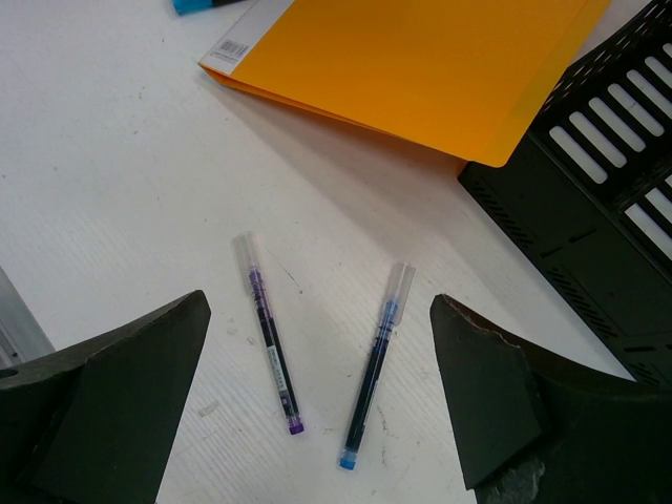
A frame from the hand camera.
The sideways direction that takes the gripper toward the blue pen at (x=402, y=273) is right.
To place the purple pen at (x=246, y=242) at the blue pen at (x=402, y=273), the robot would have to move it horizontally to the right in the image.
